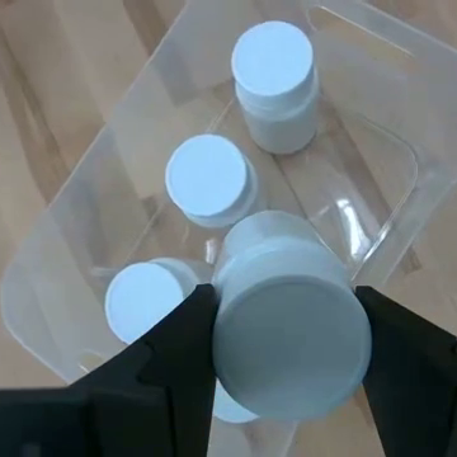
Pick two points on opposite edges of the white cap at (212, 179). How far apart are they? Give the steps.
True span ≈ 3.6 cm
Endpoints: (182, 210), (241, 151)
Span in pixels = √((241 − 182)² + (210 − 151)²) = 83 px
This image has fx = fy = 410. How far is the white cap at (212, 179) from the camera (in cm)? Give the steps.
Distance = focal length × true span / span in pixels = 410 × 3.6 / 83 = 17.8 cm
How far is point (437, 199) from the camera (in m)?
0.238
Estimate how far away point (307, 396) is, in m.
0.088
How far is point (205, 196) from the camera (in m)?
0.178
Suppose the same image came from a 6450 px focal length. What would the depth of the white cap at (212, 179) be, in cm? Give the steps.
Distance = focal length × true span / span in pixels = 6450 × 3.6 / 83 = 279.8 cm
